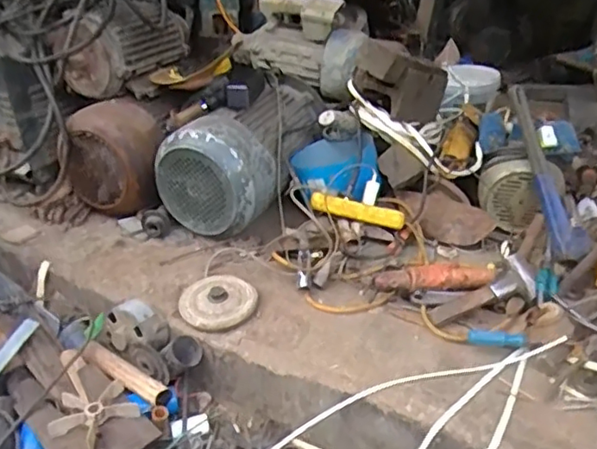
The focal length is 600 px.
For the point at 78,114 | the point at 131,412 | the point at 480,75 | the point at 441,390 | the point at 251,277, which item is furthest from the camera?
the point at 480,75

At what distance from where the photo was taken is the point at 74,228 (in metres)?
1.520

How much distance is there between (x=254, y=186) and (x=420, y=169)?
1.218 feet

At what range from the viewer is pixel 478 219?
1.285 metres

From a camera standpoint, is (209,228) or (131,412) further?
(209,228)

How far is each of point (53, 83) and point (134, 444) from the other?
0.881 m

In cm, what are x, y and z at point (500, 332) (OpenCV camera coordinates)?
(34.1, 18.3, 101.7)

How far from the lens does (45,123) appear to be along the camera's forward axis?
61.68 inches

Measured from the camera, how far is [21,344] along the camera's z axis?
1.214 metres

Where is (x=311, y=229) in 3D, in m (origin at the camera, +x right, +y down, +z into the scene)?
(0.027, 0.010, 1.292)

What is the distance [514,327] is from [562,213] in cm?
30.9

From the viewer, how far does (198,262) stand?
1301mm

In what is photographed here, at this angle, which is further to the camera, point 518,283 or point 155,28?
point 155,28

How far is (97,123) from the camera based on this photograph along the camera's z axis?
142.3 cm

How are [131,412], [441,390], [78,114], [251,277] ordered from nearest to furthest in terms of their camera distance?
[441,390] → [131,412] → [251,277] → [78,114]

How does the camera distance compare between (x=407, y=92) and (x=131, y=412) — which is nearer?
(x=131, y=412)

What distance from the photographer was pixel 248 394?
1.115 m

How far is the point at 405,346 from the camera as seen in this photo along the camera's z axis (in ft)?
3.455

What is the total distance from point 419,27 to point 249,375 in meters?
1.536

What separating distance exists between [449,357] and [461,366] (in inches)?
1.22

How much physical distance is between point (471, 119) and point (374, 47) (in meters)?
0.404

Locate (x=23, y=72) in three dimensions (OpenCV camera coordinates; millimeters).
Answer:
(-661, -366, 1451)

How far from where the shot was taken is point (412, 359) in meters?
1.026
